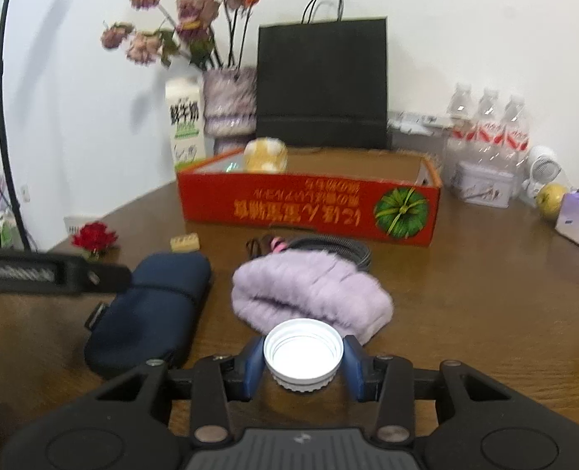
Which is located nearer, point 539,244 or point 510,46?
point 539,244

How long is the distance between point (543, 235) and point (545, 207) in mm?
85

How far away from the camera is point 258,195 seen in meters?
0.359

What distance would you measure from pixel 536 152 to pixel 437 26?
1.077 feet

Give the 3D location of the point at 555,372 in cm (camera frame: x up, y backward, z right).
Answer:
(-9.0, -14.0, 18.8)

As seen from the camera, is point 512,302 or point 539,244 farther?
point 539,244

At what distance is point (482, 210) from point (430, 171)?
0.535 feet

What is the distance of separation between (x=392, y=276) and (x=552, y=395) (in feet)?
0.576

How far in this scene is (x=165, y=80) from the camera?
2.339ft

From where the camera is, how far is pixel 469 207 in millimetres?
458

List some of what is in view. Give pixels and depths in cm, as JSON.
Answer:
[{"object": "apple", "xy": [553, 199], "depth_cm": 38.4}, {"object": "tin", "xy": [484, 184], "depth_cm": 46.1}, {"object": "lilac fluffy pouch", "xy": [309, 292], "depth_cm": 17.4}, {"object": "box", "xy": [309, 209], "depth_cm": 34.6}, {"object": "white bottle cap", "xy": [302, 355], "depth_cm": 12.5}]

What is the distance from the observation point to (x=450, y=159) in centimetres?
52.8

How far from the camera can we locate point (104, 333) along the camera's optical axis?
0.170 m

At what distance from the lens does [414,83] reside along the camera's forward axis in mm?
553

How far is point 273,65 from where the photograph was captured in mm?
528

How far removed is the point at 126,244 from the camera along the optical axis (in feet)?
1.182

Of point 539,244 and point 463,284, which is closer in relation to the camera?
point 463,284

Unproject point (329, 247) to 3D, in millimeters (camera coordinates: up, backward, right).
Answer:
(-12, -311, 41)
